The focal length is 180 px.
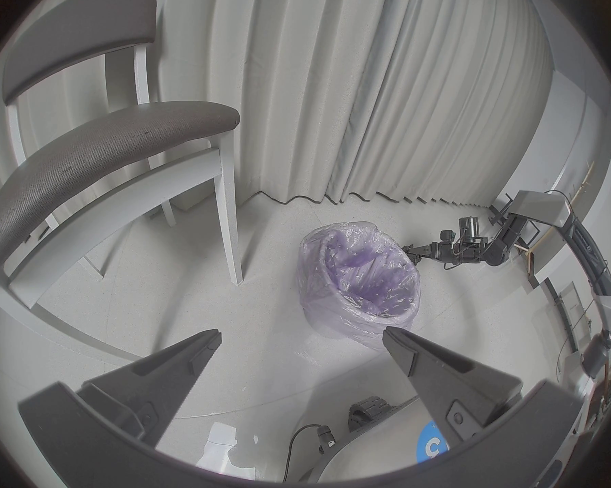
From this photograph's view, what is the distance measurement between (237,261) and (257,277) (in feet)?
0.41

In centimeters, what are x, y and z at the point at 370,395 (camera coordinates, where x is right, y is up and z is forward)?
(17.4, -39.5, 35.6)

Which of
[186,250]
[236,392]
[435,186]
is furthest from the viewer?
[435,186]

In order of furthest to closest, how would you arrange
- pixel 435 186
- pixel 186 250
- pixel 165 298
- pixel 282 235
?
1. pixel 435 186
2. pixel 282 235
3. pixel 186 250
4. pixel 165 298

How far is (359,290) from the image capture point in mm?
478

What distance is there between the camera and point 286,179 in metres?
0.69

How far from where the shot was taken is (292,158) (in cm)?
62.6

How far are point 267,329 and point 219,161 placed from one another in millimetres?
405

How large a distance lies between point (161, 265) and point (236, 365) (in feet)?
1.27

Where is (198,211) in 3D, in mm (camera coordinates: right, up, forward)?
(-442, 136, 649)

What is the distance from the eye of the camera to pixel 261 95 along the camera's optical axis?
1.528 feet

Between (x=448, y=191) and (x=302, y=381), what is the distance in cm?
169.6

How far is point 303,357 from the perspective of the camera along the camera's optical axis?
40.0 cm

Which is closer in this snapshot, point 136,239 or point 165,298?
point 165,298

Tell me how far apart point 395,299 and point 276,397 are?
0.35 meters

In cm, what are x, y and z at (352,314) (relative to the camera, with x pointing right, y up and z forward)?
(7.6, -11.2, 26.7)

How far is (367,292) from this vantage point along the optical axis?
1.480 feet

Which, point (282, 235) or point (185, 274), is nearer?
point (185, 274)

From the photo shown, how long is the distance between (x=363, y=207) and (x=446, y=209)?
105.4 centimetres

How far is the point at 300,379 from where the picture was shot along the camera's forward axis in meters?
0.36

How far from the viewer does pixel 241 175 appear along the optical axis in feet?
2.01

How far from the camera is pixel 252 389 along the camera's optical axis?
0.32m

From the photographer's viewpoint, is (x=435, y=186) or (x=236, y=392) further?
(x=435, y=186)
